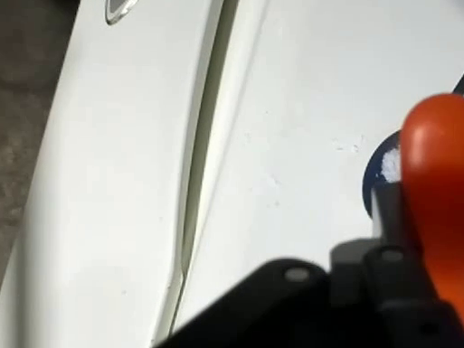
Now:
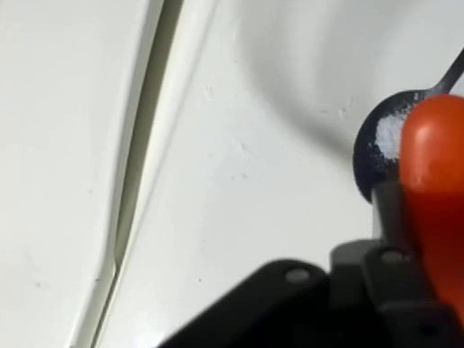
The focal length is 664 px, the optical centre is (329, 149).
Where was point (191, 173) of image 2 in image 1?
[236, 201]
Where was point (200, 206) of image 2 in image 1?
[245, 228]
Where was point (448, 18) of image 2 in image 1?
[440, 64]
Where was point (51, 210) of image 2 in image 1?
[131, 233]
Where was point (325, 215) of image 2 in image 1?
[345, 232]
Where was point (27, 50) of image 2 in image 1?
[105, 103]
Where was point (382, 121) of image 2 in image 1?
[386, 155]
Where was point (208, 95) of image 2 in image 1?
[247, 138]
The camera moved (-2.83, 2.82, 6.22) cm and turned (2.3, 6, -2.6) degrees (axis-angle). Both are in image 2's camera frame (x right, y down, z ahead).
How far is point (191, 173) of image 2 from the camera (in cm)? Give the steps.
Same point in image 1: (236, 201)
Lens distortion: small
Without the rotation = (236, 201) rotated by (-2.3, -6, 2.6) degrees = (160, 223)
Shift in y = 223 - 173 = 50 px
Pixels from centre = 223 - 149 = 74 px
Depth = (focal length · move down - pixels from centre · move ahead) / shift = (664 · 2.82 - 74 · 6.22) / 50 = (1872.48 - 460.28) / 50 = 1412.2 / 50 = 28.2 cm
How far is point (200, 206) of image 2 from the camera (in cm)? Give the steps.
Same point in image 1: (245, 228)
Lens distortion: small
Without the rotation = (245, 228) rotated by (-2.3, -6, 2.6) degrees = (168, 251)
Shift in y = 251 - 206 = 45 px
Pixels from centre = 251 - 149 = 102 px
Depth = (focal length · move down - pixels from centre · move ahead) / shift = (664 · 2.82 - 102 · 6.22) / 45 = (1872.48 - 634.44) / 45 = 1238.04 / 45 = 27.5 cm
